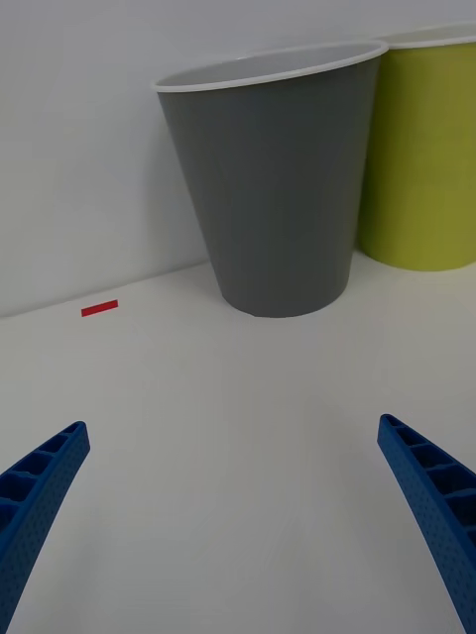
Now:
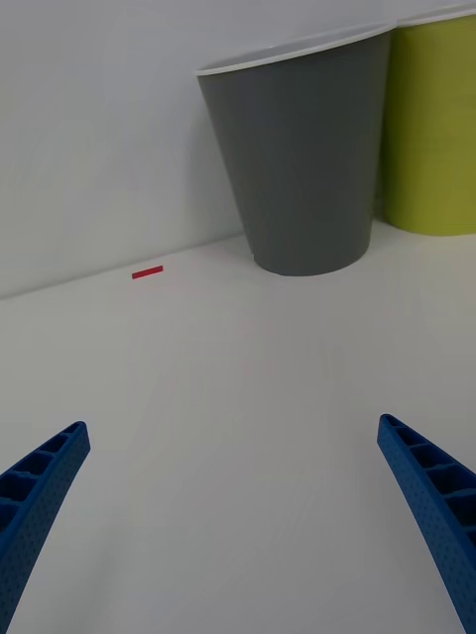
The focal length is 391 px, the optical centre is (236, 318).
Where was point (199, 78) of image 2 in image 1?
[160, 95]
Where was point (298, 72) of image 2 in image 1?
[281, 97]
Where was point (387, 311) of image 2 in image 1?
[375, 366]
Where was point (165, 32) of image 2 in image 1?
[117, 34]
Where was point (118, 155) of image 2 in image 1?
[62, 174]
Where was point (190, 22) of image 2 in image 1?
[148, 24]
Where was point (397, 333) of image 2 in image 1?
[389, 395]
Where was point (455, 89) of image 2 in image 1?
[445, 121]
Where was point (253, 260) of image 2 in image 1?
[220, 295]
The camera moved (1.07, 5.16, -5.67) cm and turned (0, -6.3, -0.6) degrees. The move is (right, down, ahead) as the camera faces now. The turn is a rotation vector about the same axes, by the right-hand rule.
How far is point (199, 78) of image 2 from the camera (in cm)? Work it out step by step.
Match in image 1: (160, 95)
Lens distortion: small
Without the rotation = (160, 95) rotated by (0, 6.3, 0.6) degrees = (206, 98)
Parallax in y = 98 - 78 = 20 px
Pixels from centre = 98 - 318 = -220 px
Depth = (focal length × move down - pixels from centre × move ahead) / parallax = (391 × 5.16 - (-220) × (-5.67)) / 20 = (2017.56 - 1247.4) / 20 = 770.16 / 20 = 38.5 cm
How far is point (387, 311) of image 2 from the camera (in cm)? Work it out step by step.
Match in image 1: (375, 366)
Lens distortion: small
Without the rotation = (375, 366) rotated by (0, 6.3, 0.6) degrees = (425, 370)
Parallax in y = 370 - 311 = 59 px
Pixels from centre = 370 - 318 = 52 px
Depth = (focal length × move down - pixels from centre × move ahead) / parallax = (391 × 5.16 - 52 × (-5.67)) / 59 = (2017.56 - (-294.84)) / 59 = 2312.4 / 59 = 39.2 cm
